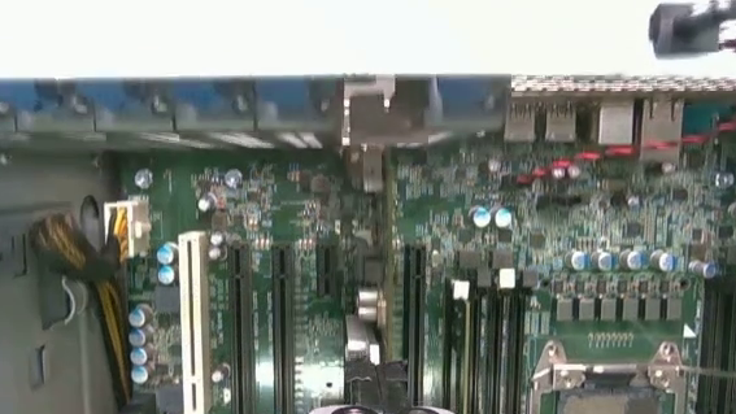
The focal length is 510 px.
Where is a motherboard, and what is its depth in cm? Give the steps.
Location: (540, 261)
Edge pixels: (128, 274), (716, 291)
Size in the image = sqrt((716 - 128)^2 + (291 - 274)^2) = 588 px
True size ≈ 28.0 cm
Depth = focal length * true size / size in the image = 510 * 28.0 / 588 = 24.3 cm
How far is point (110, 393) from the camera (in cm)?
24.0
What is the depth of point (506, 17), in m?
0.085
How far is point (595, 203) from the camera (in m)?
0.239
